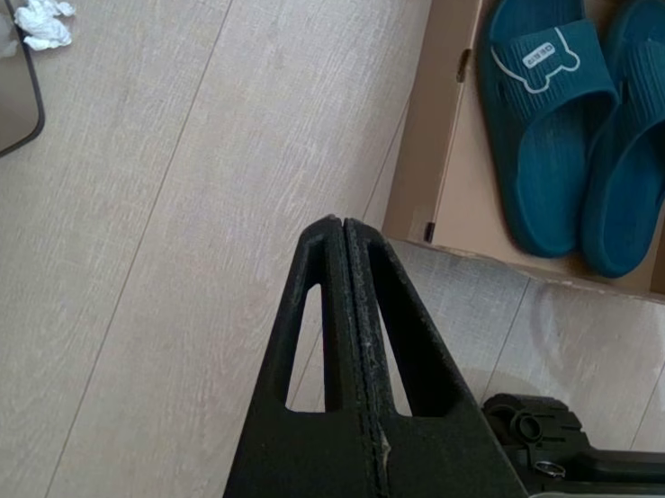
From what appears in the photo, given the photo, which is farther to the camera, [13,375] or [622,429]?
[622,429]

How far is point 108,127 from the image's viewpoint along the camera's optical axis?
58.6 centimetres

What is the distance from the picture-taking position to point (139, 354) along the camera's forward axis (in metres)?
0.610

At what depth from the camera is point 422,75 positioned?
0.634 metres

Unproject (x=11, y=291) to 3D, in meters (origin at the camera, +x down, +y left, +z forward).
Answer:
(0.044, 0.329, 0.575)

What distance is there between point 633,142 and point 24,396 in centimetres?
68.5

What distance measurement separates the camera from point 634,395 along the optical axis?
0.746 meters

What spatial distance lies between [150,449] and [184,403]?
63 millimetres

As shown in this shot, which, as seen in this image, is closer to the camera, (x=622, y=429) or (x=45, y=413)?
(x=45, y=413)

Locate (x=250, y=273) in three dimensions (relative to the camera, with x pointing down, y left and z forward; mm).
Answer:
(27, 90, 632)

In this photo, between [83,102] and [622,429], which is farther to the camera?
[622,429]

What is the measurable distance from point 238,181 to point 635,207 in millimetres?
436

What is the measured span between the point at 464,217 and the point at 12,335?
503 millimetres

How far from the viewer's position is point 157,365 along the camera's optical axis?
615 millimetres

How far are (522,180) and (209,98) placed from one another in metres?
0.346

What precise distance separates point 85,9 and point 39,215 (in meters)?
0.211

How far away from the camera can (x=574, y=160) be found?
0.659 meters

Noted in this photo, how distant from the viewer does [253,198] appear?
626 mm

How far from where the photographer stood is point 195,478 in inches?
24.88

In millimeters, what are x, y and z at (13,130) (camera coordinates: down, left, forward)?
(-106, 287, 508)

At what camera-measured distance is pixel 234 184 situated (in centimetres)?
62.1
